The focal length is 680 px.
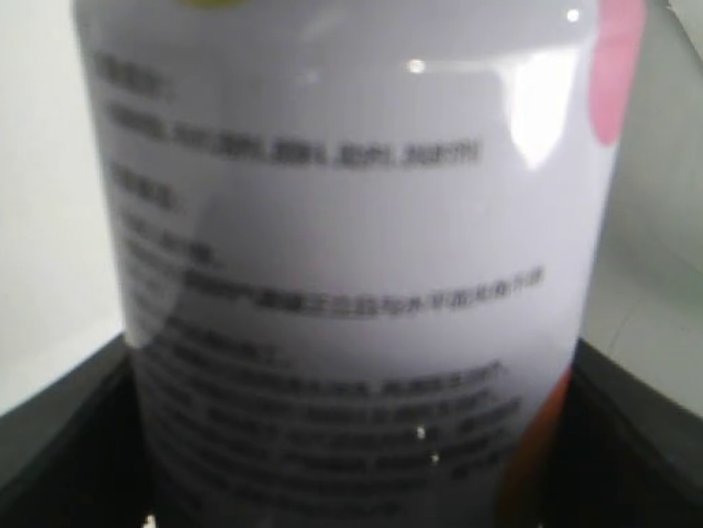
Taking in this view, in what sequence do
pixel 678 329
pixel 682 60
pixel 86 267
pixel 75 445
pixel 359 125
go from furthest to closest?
1. pixel 678 329
2. pixel 682 60
3. pixel 86 267
4. pixel 75 445
5. pixel 359 125

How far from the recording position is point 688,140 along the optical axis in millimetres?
663

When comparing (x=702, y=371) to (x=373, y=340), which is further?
(x=702, y=371)

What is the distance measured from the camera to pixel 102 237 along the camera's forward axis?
21.3cm

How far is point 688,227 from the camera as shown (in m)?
0.70

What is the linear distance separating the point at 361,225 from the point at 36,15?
167 millimetres

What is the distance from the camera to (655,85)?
25.85 inches

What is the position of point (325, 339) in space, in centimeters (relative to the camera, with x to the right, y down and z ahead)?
(-0.3, 0.8, 7.0)

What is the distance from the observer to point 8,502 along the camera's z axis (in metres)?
0.07

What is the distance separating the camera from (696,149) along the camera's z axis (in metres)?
0.66

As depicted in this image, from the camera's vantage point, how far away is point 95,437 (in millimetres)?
88

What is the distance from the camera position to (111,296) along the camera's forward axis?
21.9 cm

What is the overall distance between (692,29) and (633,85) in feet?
0.23

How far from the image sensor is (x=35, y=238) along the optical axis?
19.5cm

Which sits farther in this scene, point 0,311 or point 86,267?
point 86,267

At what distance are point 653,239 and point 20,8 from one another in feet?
2.24

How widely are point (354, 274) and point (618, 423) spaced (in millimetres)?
40

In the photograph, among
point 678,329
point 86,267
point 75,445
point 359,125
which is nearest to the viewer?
point 359,125

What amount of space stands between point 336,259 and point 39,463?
0.131 ft

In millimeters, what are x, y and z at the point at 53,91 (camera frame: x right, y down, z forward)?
(-87, -50, 194)

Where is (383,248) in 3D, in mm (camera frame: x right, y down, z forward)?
(3, -2, 66)

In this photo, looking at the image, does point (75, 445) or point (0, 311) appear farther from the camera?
point (0, 311)
